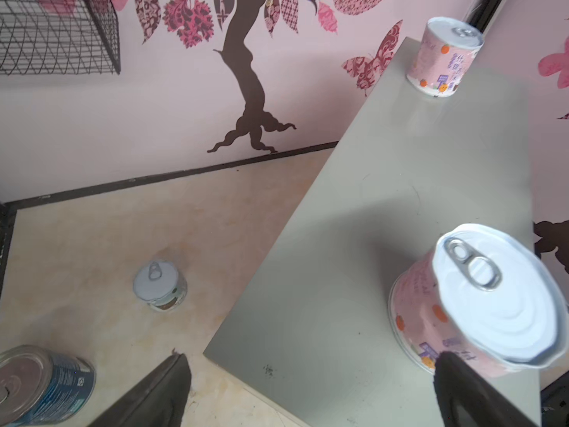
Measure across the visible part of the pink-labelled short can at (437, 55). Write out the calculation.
True span ≈ 6.5 cm
Opposite edges: (420, 48), (468, 67)
Span in the image = √((468 − 420)² + (67 − 48)²) = 52 px
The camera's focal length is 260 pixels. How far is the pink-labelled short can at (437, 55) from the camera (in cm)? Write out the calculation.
Depth = focal length × true span ÷ span in the image = 260 × 6.5 ÷ 52 = 32.5 cm
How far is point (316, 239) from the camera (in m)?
0.214
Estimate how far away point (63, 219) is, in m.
0.560
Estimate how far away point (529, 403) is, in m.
0.170
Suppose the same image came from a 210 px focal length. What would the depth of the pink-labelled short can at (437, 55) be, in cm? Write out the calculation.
Depth = focal length × true span ÷ span in the image = 210 × 6.5 ÷ 52 = 26.2 cm
